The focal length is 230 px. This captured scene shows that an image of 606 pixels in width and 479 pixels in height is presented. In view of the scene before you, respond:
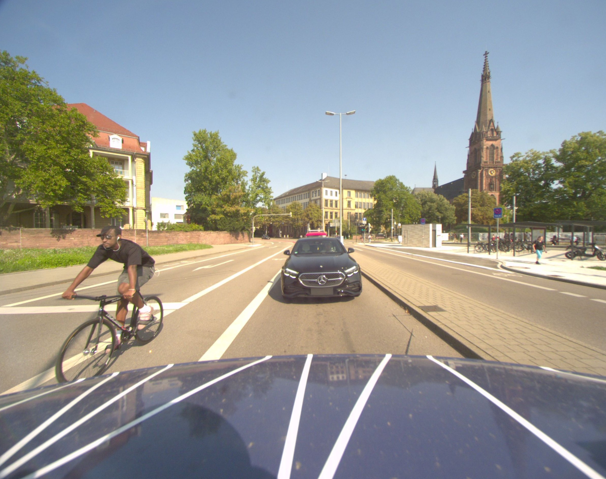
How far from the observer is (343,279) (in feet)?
17.3

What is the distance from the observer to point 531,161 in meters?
51.4

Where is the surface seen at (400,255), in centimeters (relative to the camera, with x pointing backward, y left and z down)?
(-1841, -785, 126)

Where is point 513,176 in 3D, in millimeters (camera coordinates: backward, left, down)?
(-52910, -49412, -14732)

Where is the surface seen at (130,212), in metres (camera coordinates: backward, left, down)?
(-37.44, 27.15, -4.25)

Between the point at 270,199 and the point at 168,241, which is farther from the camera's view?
the point at 270,199

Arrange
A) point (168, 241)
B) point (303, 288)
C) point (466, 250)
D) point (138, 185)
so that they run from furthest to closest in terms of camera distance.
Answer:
point (138, 185)
point (168, 241)
point (466, 250)
point (303, 288)

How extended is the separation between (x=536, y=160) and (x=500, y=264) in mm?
59787

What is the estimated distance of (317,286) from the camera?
5.03 meters

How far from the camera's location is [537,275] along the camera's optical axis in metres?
8.66

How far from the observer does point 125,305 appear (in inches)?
105

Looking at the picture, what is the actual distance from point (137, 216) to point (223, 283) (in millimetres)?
40926

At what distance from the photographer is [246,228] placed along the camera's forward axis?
2075 inches

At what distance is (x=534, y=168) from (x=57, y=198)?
81.5m

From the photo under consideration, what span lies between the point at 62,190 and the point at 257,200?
26.9 meters

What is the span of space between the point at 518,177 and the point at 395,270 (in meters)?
61.5

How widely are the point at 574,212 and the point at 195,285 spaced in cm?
6240

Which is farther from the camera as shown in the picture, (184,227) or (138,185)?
(138,185)

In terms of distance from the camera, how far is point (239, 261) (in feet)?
51.1

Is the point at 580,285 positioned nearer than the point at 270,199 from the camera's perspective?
Yes

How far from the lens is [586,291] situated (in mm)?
6493

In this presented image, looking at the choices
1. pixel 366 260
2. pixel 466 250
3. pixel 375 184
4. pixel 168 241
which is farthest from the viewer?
pixel 375 184

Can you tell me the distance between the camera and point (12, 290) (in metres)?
7.79
